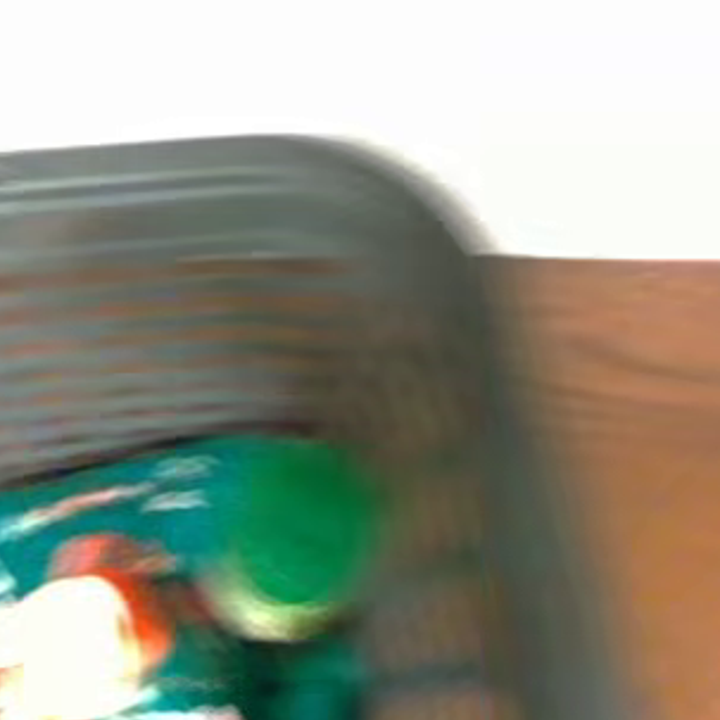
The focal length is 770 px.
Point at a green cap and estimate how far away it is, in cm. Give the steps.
Location: (305, 514)
Endpoints: (281, 639), (314, 442)
Span in pixels = √((314 - 281)² + (639 - 442)²) = 200 px
True span ≈ 8.5 cm
Depth = focal length · true span / span in pixels = 770 · 8.5 / 200 = 32.7 cm
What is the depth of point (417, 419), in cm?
27.4
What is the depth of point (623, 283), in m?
0.577
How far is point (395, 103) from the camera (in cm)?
42.3
